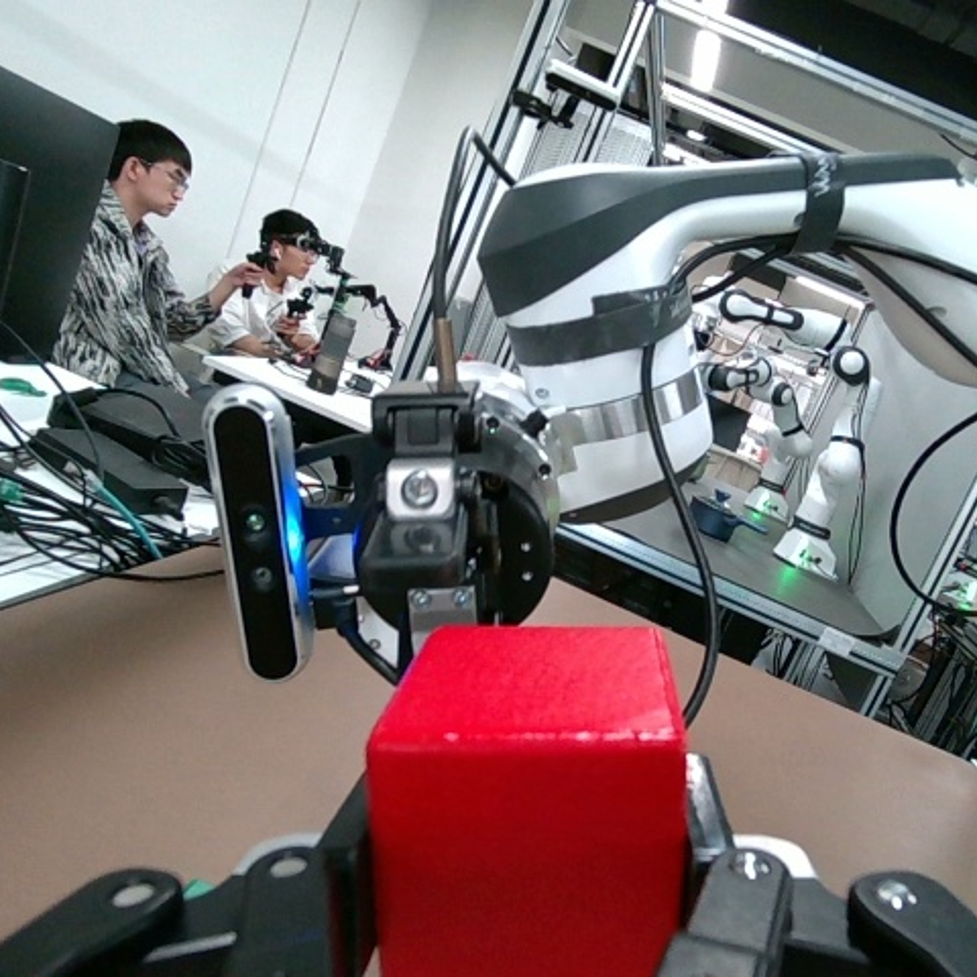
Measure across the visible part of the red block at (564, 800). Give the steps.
True size: about 4.7 cm
Endpoints: (369, 800), (686, 800)
Apparent size = 686 - 369 = 317 px
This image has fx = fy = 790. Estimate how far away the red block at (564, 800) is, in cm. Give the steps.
Distance = focal length * true size / apparent size = 790 * 4.7 / 317 = 11.7 cm
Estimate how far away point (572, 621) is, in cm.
119.9
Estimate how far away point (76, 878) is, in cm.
44.5
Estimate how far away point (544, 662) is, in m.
0.139
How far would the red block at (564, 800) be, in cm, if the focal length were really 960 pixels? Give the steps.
Distance = focal length * true size / apparent size = 960 * 4.7 / 317 = 14.2 cm
